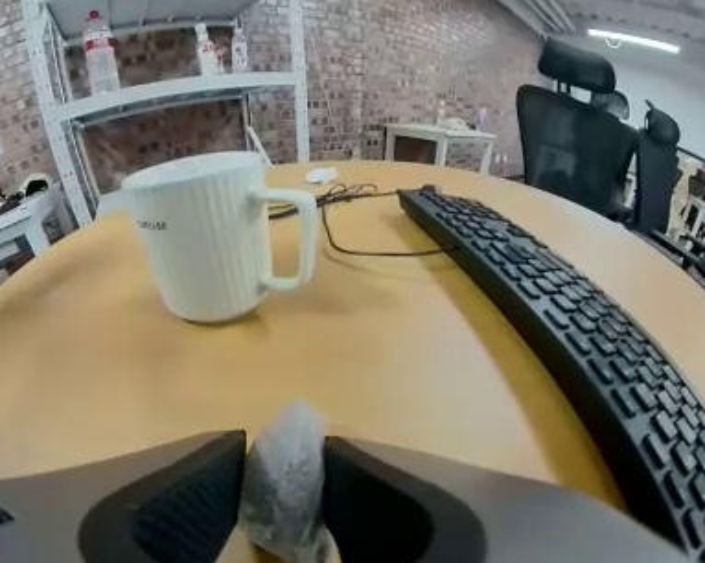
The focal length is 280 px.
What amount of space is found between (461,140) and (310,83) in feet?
3.648

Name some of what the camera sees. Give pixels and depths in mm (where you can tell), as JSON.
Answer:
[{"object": "white ribbed cup", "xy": [203, 240], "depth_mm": 136}, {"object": "black keyboard", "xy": [588, 330]}, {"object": "tea bag", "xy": [286, 506], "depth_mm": 80}]

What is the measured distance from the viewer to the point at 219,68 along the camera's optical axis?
2.690 feet

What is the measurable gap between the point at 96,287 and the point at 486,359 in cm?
32.3

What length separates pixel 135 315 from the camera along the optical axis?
0.556 feet

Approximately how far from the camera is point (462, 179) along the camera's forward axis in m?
0.559

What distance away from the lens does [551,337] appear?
0.146 metres

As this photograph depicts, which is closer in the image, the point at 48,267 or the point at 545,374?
the point at 545,374

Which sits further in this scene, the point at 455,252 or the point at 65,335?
the point at 455,252

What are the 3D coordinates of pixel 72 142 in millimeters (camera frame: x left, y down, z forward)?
(1321, -734, 876)

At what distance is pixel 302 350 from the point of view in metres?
0.157

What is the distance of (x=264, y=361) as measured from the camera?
5.79 inches

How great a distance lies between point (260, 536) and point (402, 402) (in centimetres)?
8.7

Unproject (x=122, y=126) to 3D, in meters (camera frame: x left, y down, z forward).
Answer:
(1.124, -0.836, 1.030)

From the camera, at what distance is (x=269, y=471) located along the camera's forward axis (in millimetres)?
85

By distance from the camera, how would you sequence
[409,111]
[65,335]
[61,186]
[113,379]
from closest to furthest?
[113,379] < [65,335] < [61,186] < [409,111]

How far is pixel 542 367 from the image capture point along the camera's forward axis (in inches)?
6.10

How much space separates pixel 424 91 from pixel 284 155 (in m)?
1.418
